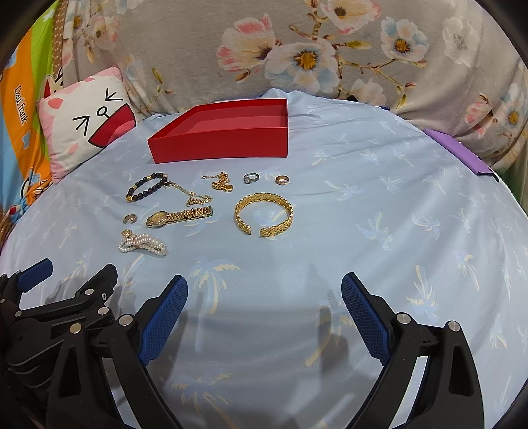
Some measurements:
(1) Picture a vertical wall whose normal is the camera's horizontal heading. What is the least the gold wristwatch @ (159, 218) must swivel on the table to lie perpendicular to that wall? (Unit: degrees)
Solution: Roughly 87°
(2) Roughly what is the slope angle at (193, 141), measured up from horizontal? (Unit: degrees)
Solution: Roughly 89°
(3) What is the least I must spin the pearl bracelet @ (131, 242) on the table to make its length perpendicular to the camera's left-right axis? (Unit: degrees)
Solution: Roughly 85°
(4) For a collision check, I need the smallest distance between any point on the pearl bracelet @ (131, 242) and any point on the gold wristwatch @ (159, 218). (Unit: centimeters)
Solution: Roughly 2.0cm
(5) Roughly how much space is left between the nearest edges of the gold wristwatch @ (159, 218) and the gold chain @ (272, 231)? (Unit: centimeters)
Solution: Roughly 2.5cm
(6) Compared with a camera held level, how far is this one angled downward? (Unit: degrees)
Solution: Roughly 41°
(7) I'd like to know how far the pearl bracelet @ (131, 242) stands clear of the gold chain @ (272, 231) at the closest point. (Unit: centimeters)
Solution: Roughly 7.3cm
